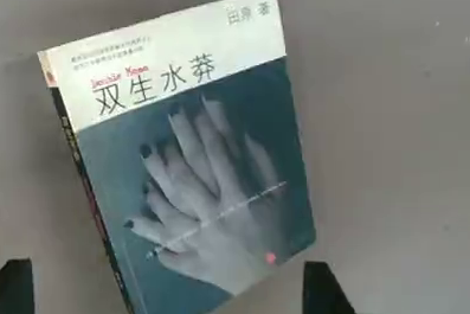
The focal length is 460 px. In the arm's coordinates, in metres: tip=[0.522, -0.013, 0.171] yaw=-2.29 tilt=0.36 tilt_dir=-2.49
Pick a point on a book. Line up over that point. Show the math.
Book: at (182, 161)
Where the gripper would land: (109, 161)
Error right in the image: about 0.051 m
Error up in the image: about -0.008 m
Image right, in the arm's axes = (cos(yaw), sin(yaw)) = (cos(-2.29), sin(-2.29)) = (-0.659, -0.752)
Image up, in the arm's axes = (-sin(yaw), cos(yaw)) = (0.752, -0.659)
Move = error right * image right + error up * image up = 0.051 * (-0.659, -0.752) + (-0.008) * (0.752, -0.659) = (-0.040, -0.033) m
New position = tip + move = (0.522, -0.013) + (-0.040, -0.033) = (0.482, -0.046) m
Distance to move = sqrt((-0.040)^2 + (-0.033)^2) = 0.052 m
Lined up before moving (within 0.02 m)? 0.052 >= 0.02, so no
